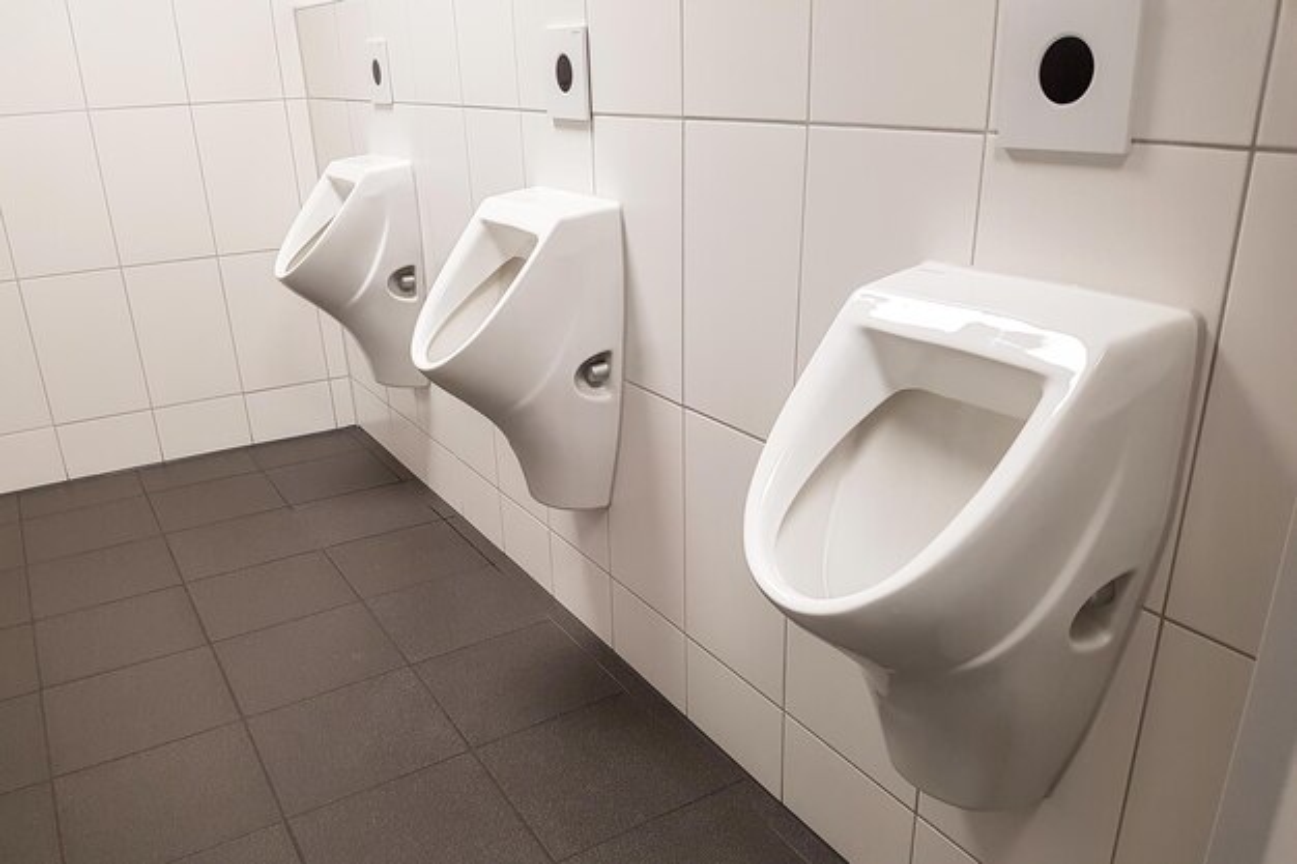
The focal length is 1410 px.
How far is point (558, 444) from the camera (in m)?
2.44
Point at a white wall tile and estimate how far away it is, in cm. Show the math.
Pixel: (742, 268)
Edges: (738, 425), (742, 127)
Size in the image = sqrt((742 - 738)**2 + (425 - 127)**2) = 298 px
Real size ~ 44.2 cm
Distance from the camera = focal length * real size / size in the image = 1410 * 44.2 / 298 = 209.1 cm
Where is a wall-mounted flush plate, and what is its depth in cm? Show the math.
Pixel: (568, 73)
Edges: (566, 27), (568, 119)
Size in the image = sqrt((568 - 566)**2 + (119 - 27)**2) = 92 px
Real size ~ 15.2 cm
Distance from the camera = focal length * real size / size in the image = 1410 * 15.2 / 92 = 233.0 cm
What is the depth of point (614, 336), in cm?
239.5
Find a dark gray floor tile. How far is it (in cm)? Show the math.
Pixel: (603, 773)
Edges: (500, 784), (732, 763)
Size in the image = sqrt((732 - 500)**2 + (784 - 763)**2) = 233 px
Real size ~ 39.5 cm
Distance from the camera = focal length * real size / size in the image = 1410 * 39.5 / 233 = 239.0 cm
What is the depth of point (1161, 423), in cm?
156.2
